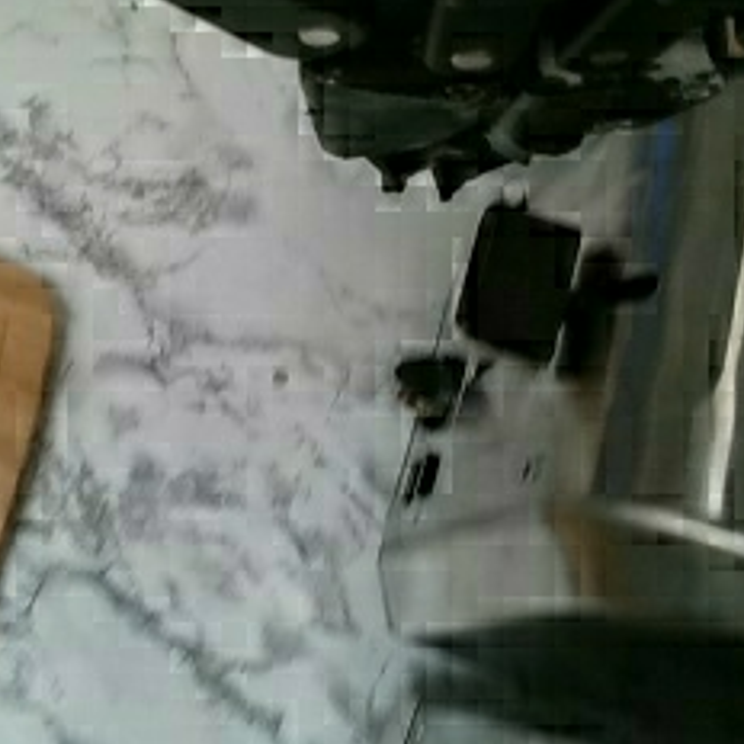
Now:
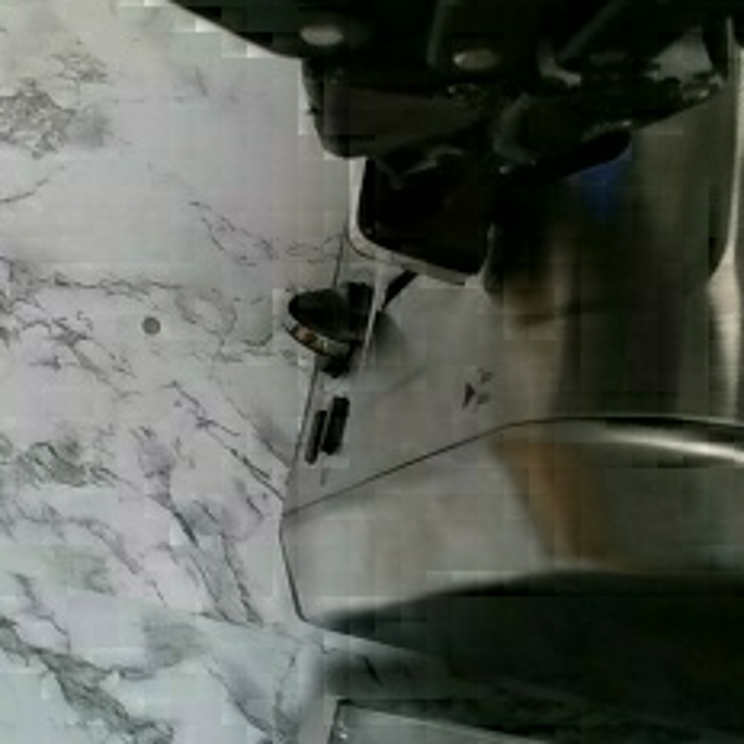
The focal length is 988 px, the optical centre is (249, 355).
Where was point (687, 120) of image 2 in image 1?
[704, 276]
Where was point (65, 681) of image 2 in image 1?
[198, 668]
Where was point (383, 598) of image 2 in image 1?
[455, 624]
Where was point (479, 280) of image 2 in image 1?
[544, 379]
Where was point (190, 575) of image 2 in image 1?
[303, 589]
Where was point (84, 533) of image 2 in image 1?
[219, 548]
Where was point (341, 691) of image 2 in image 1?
[421, 694]
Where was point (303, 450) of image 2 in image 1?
[401, 491]
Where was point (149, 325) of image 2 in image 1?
[278, 378]
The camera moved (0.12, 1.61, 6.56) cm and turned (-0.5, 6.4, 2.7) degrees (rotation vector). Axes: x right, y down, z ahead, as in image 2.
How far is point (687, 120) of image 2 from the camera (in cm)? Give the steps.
In image 1: (704, 276)
Lens distortion: small
With the camera's turn undone = (704, 276) rotated by (0.5, -6.4, -2.7) degrees = (572, 253)
Disparity in y = 253 - 120 = 133 px
Pixels from centre = 253 - 355 = -102 px
Depth = (focal length · move down - pixels from centre · move ahead) / disparity = (988 · 1.61 - (-102) · 6.56) / 133 = (1590.68 - (-669.12)) / 133 = 2259.8 / 133 = 17.0 cm
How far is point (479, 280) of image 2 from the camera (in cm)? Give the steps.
In image 1: (544, 379)
Lens distortion: small
With the camera's turn undone = (544, 379) rotated by (0.5, -6.4, -2.7) degrees = (428, 359)
Disparity in y = 359 - 280 = 79 px
Pixels from centre = 359 - 355 = 4 px
Depth = (focal length · move down - pixels from centre · move ahead) / disparity = (988 · 1.61 - 4 · 6.56) / 79 = (1590.68 - 26.24) / 79 = 1564.44 / 79 = 19.8 cm
